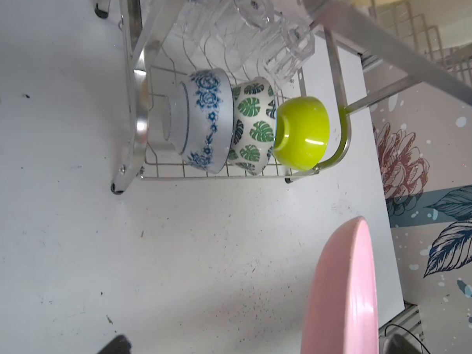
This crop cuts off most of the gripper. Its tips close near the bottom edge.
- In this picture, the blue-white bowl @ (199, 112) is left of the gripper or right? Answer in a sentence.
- In this image, the blue-white bowl @ (199, 112) sits on the gripper's left.
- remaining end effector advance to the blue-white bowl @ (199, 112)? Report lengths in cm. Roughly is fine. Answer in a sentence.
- Looking down the gripper's axis, the fingertips are behind the blue-white bowl @ (199, 112) by 21 centimetres.
